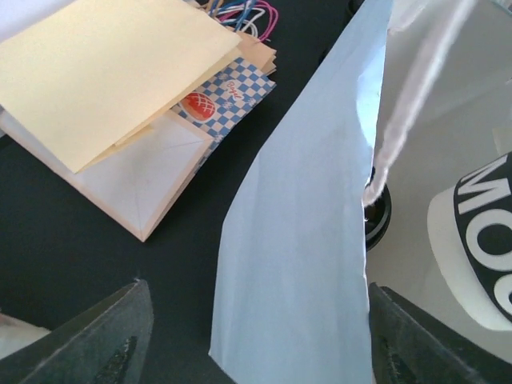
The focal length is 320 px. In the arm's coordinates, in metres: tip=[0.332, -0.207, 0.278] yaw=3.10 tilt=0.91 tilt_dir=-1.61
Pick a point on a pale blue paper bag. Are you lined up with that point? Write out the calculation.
Pale blue paper bag: pixel (290, 326)
Where the gripper would land if lowered straight down: (260, 336)
Gap right in the image ~ 0.013 m
Gap up in the image ~ -0.003 m
Image right, in the arm's axes = (cos(yaw), sin(yaw)) = (cos(3.10), sin(3.10)) = (-0.999, 0.042)
Image up, in the arm's axes = (-sin(yaw), cos(yaw)) = (-0.042, -0.999)
Move = gap right * image right + gap up * image up = 0.013 * (-0.999, 0.042) + (-0.003) * (-0.042, -0.999) = (-0.013, 0.004) m
Target = tip + move = (0.332, -0.207) + (-0.013, 0.004) = (0.319, -0.203) m
Length of the move = sqrt((-0.013)**2 + 0.004**2) = 0.014 m
Lined up (within 0.02 m)? 0.014 < 0.02, so yes
